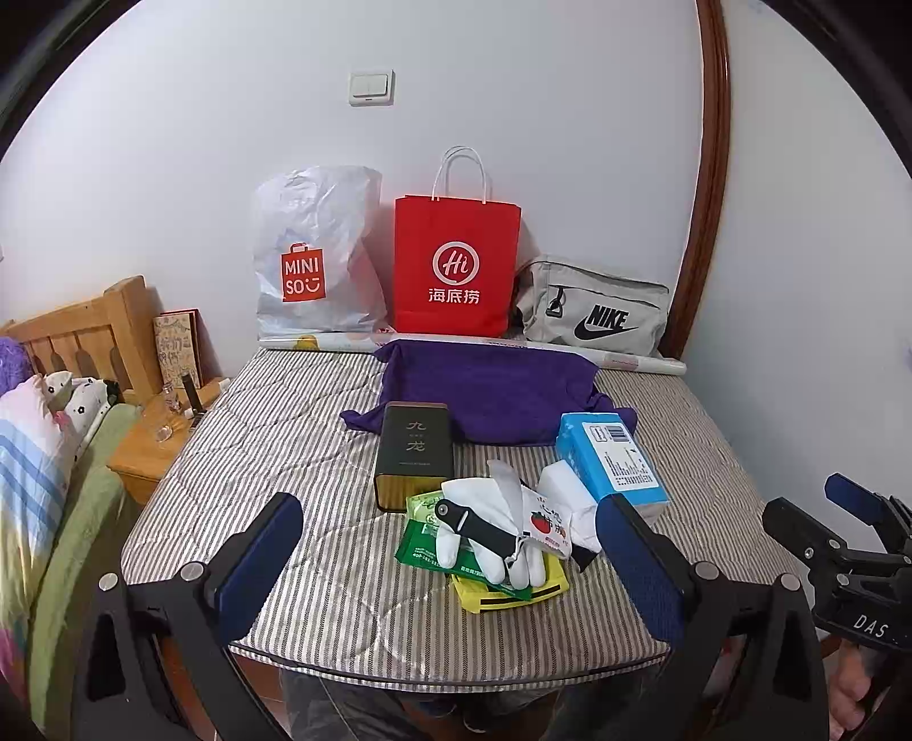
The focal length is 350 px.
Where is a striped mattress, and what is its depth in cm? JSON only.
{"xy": [285, 456], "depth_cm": 41.4}
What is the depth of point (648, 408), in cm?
56.6
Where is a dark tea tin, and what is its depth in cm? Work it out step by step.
Position in the image: (415, 454)
Edge pixels: (376, 457), (454, 457)
Apparent size = 454 - 376 = 78 px
True size ≈ 7.9 cm
Depth = focal length · true size / apparent size = 350 · 7.9 / 78 = 35.4 cm
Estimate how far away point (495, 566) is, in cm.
27.5
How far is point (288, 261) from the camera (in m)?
0.542
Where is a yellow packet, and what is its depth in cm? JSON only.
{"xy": [548, 590], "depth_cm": 27.4}
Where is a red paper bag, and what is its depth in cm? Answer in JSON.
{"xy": [456, 265], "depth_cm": 61.7}
